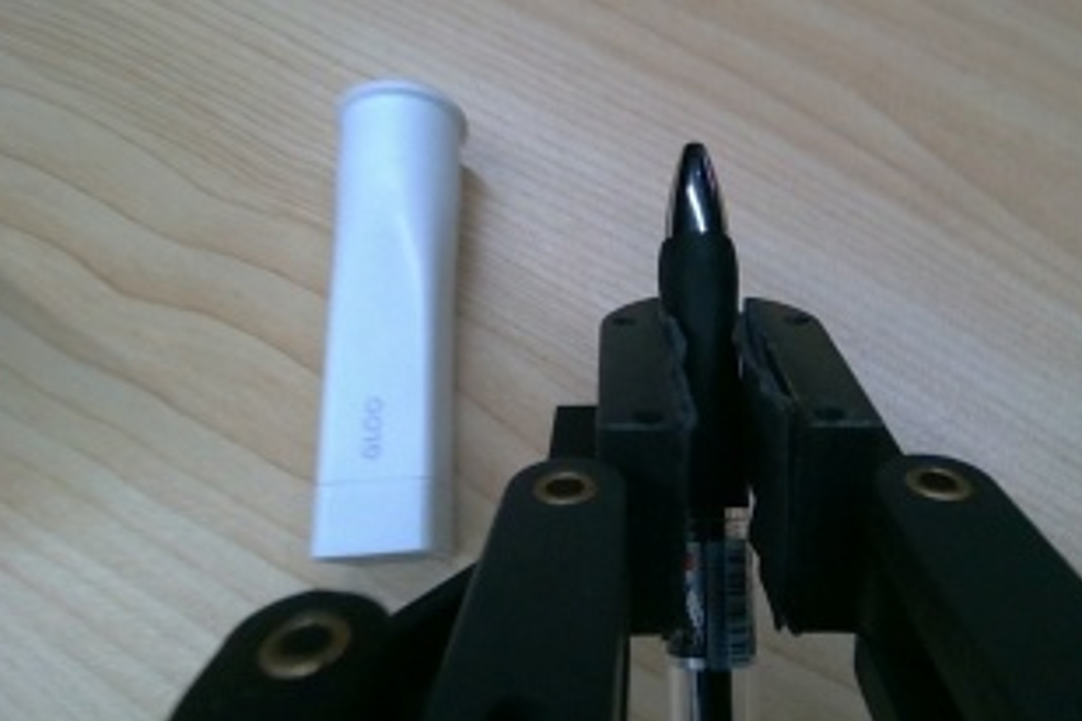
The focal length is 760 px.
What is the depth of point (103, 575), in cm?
13.7
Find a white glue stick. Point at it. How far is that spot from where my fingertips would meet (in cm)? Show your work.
Where the fingertips would meet: pixel (699, 352), depth: about 11.2 cm
White glue stick: pixel (393, 327), depth: about 13.5 cm
Forward = object depth - fingertip depth = 13.5 - 11.2 = 2.3 cm
Right of the fingertips: about -5.2 cm
Down from the fingertips: about -0.3 cm
Total distance = sqrt(forward^2 + right^2 + down^2) = sqrt(2.3^2 + (-5.2)^2 + (-0.3)^2) = 5.7 cm
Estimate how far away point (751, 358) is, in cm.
9.1
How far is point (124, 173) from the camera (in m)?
0.171
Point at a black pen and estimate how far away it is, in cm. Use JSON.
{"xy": [698, 222], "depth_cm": 10.5}
